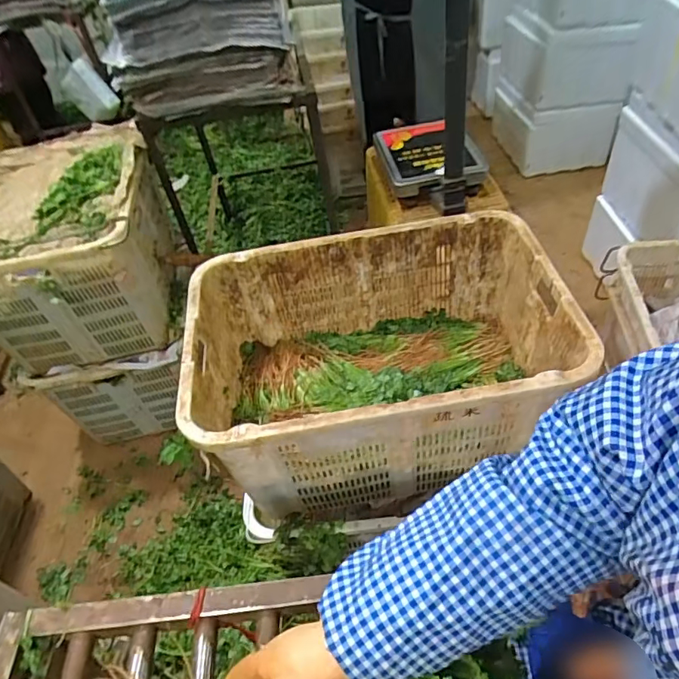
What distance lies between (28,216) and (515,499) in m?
1.572

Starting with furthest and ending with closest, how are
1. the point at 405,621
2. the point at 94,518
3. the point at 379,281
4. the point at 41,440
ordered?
the point at 41,440 → the point at 94,518 → the point at 379,281 → the point at 405,621

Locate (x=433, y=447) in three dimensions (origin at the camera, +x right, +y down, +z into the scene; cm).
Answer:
(16.9, 19.4, 83.2)

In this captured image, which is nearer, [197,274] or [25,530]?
[197,274]

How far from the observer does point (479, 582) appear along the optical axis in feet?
0.988

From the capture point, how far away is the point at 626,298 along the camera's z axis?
1.335 metres

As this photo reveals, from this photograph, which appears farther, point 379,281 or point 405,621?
point 379,281

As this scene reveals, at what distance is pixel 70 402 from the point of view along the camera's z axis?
150.9 cm

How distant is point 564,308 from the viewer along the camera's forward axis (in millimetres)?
835

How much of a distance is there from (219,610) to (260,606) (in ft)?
0.128

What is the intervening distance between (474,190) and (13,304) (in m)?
1.347

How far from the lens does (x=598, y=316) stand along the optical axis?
5.957 ft

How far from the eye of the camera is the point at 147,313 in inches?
53.81

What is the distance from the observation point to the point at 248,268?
1.053m

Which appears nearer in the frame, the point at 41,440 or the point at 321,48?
the point at 41,440

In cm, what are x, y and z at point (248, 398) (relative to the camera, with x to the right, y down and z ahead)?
(-18.7, 13.1, 104.0)

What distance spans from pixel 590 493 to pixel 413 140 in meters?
1.721

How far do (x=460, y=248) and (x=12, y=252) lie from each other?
106.2cm

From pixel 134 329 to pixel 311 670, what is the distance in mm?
1200

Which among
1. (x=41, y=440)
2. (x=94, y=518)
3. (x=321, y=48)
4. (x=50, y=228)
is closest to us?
(x=50, y=228)

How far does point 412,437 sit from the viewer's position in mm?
789

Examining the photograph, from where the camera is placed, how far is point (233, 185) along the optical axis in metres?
2.445

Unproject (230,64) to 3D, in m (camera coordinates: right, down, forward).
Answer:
(-0.256, -0.657, 1.338)
